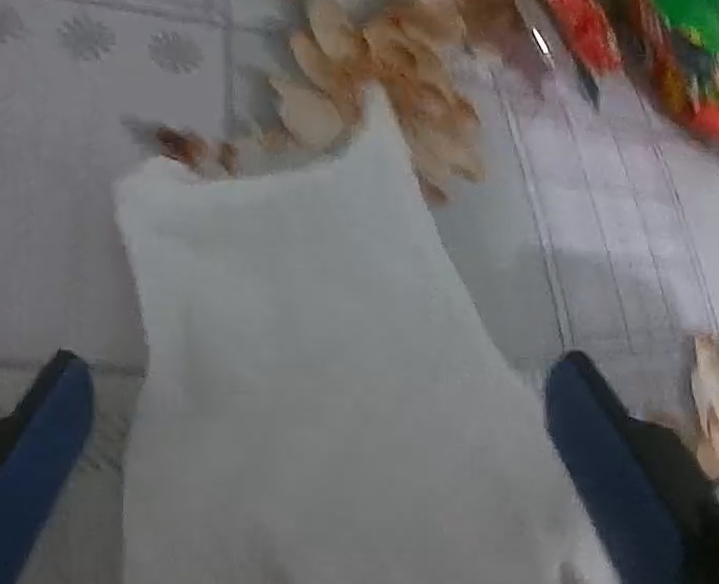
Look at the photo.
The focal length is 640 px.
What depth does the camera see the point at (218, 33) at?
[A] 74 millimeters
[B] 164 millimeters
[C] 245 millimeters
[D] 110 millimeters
[B] 164 millimeters
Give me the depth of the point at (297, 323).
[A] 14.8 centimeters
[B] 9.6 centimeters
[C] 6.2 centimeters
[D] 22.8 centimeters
[A] 14.8 centimeters
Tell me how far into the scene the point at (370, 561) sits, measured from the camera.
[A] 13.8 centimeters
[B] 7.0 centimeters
[A] 13.8 centimeters
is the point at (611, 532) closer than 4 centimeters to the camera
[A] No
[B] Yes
[A] No
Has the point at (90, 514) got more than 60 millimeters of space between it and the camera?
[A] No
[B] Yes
[B] Yes
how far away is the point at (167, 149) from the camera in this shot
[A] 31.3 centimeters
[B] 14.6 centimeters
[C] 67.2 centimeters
[B] 14.6 centimeters
